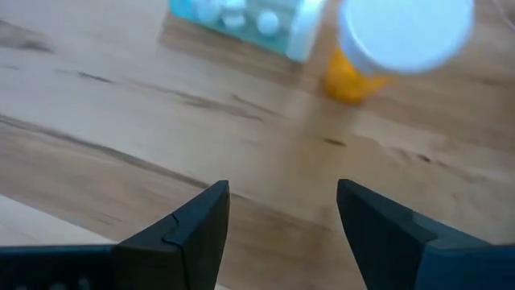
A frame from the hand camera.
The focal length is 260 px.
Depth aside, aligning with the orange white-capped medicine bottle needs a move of 0.02 meters right and 0.06 meters up.
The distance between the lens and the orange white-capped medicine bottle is 0.06 meters.
